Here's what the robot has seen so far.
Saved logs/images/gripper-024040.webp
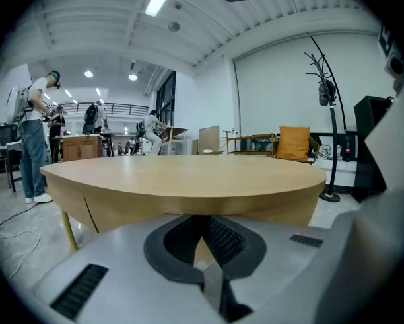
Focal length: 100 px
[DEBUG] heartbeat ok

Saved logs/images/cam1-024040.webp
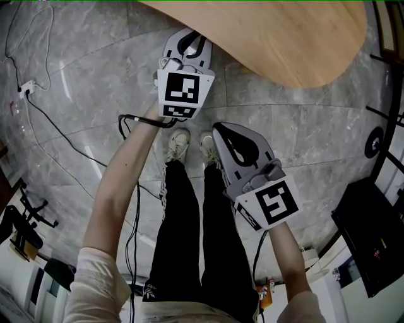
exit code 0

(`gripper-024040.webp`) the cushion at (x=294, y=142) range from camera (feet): 3.1
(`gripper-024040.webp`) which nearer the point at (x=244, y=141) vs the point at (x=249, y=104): point at (x=249, y=104)
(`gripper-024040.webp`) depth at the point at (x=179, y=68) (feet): 6.7
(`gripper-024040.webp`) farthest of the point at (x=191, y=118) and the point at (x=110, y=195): point at (x=191, y=118)
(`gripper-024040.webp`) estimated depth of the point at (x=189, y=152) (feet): 8.7
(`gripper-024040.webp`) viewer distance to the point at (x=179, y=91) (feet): 10.1
